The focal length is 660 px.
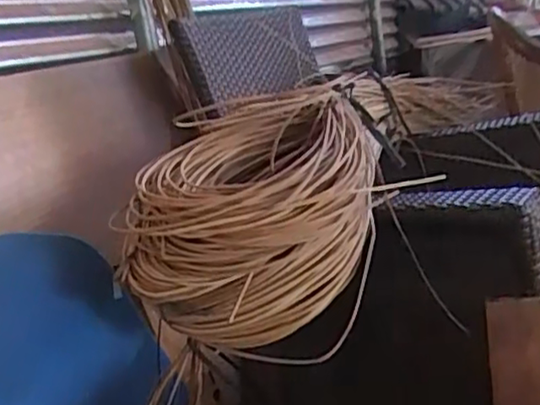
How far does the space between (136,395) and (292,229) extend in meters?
0.441

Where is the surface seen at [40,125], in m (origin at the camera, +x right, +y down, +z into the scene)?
(-0.373, -0.126, 1.067)

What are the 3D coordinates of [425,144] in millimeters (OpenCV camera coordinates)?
(286, -107, 1231)

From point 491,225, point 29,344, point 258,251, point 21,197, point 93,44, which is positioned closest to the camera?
point 258,251

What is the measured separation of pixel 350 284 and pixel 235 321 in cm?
14.4

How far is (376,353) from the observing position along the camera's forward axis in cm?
98.3

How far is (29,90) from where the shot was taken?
41.30 inches

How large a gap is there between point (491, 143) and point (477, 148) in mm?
24

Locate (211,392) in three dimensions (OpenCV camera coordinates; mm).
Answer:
(-96, 311, 1095)

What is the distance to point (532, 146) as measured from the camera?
120.2 centimetres

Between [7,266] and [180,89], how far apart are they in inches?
30.56

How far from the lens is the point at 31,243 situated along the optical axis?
91.5cm

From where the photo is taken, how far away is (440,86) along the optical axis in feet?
4.537

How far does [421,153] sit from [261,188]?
2.040 ft

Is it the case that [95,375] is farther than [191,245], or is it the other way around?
[95,375]

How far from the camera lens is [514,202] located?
2.496 feet

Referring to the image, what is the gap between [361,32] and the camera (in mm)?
2221

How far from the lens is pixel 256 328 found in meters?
0.724

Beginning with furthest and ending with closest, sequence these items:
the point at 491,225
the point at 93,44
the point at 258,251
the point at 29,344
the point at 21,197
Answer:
the point at 93,44 > the point at 21,197 > the point at 29,344 > the point at 491,225 > the point at 258,251

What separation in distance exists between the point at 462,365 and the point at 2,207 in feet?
2.286

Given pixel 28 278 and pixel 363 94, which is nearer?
pixel 28 278

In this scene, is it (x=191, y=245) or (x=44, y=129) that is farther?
(x=44, y=129)

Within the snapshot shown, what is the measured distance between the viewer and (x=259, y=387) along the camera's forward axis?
3.491ft
